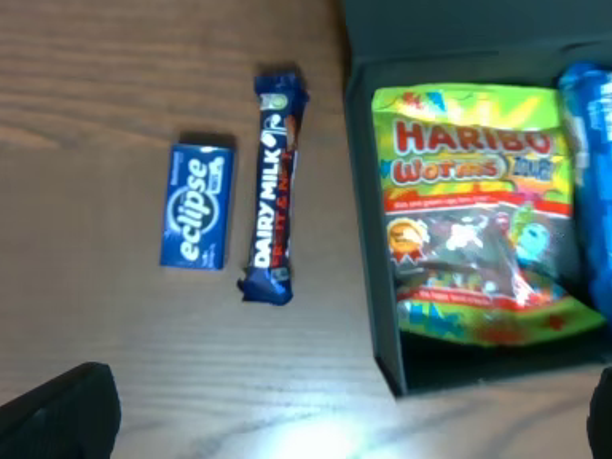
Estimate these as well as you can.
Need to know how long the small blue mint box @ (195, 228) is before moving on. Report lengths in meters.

0.077 metres

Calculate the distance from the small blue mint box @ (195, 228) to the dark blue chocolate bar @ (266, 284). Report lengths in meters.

0.056 metres

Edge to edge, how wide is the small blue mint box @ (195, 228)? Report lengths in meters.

0.038 metres

